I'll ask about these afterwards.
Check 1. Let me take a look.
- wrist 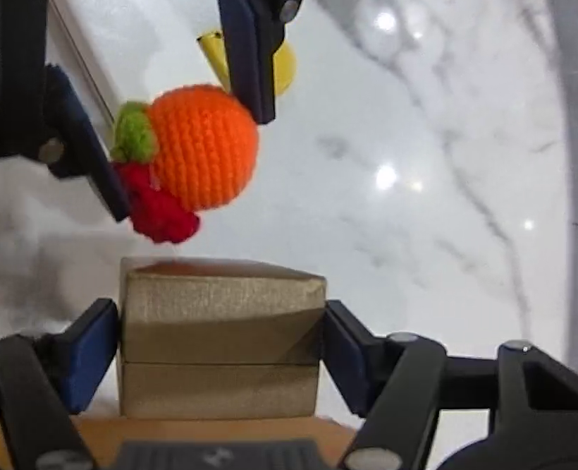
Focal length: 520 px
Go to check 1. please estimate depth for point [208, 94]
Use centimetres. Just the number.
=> 14.7
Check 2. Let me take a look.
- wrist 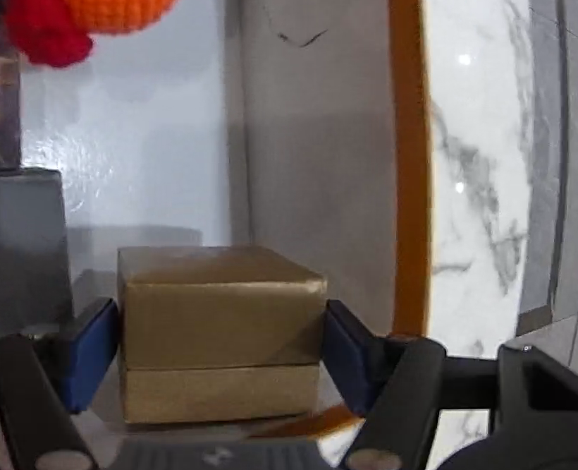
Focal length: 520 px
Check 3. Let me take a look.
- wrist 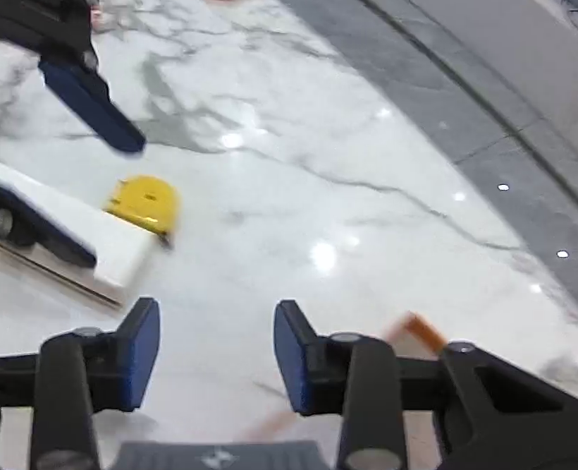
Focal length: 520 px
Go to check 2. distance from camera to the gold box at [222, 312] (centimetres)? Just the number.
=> 12.6
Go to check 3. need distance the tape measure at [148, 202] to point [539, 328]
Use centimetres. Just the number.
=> 39.4
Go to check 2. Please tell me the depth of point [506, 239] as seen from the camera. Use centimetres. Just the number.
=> 39.8
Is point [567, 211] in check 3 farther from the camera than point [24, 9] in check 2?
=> yep
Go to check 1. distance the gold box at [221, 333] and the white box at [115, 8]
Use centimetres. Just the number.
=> 20.0
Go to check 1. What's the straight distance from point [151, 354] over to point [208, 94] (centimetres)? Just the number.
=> 7.5
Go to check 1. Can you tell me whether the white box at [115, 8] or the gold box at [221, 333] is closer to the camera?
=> gold box
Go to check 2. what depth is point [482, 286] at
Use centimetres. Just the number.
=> 38.8
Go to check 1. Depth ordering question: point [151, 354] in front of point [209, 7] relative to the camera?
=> yep
